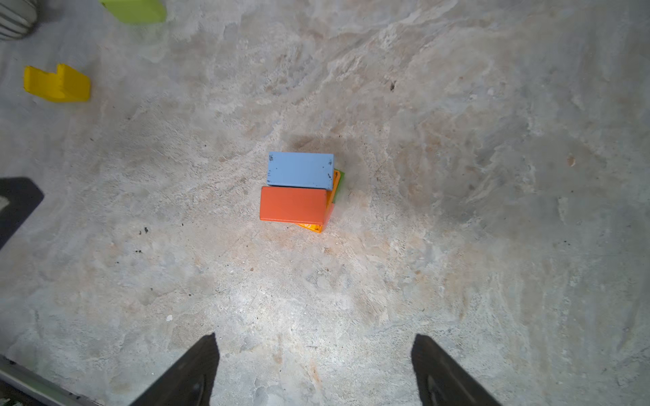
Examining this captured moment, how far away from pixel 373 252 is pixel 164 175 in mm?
261

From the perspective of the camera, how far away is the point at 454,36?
23.0 cm

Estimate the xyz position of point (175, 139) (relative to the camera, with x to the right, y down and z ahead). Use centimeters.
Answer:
(-16.6, -9.0, 27.5)

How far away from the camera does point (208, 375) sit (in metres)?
0.08

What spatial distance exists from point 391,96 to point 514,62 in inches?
4.60

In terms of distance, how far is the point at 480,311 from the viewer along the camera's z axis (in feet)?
0.73

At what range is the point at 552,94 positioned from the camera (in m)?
0.22

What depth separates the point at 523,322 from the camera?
21.6cm

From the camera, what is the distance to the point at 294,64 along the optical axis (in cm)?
25.5

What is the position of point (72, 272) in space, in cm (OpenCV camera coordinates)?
(-31.0, 6.4, 29.4)

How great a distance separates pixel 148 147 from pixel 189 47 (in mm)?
123

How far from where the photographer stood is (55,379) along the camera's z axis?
0.968 ft

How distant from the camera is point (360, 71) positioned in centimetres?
24.4

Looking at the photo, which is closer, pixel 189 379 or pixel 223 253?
pixel 189 379

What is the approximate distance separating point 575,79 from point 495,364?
0.26 meters

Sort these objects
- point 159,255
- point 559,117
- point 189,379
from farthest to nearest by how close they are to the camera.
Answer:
1. point 159,255
2. point 559,117
3. point 189,379

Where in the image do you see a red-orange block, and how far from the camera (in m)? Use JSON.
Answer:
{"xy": [293, 204], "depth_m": 0.206}

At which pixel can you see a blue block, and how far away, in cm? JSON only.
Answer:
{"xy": [300, 170], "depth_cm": 20.6}

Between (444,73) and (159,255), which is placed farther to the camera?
(159,255)
